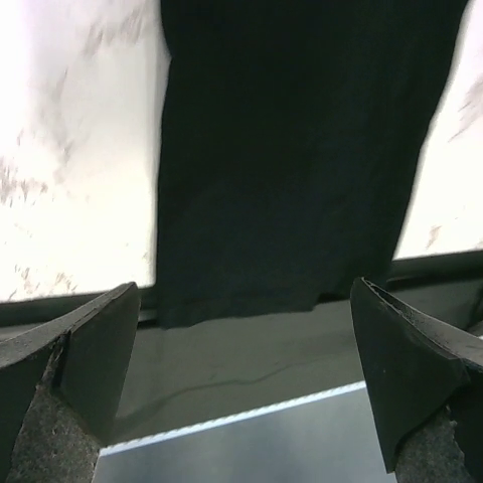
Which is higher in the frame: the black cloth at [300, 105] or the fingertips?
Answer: the black cloth at [300, 105]
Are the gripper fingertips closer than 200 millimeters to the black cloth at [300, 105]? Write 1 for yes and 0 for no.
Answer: 1
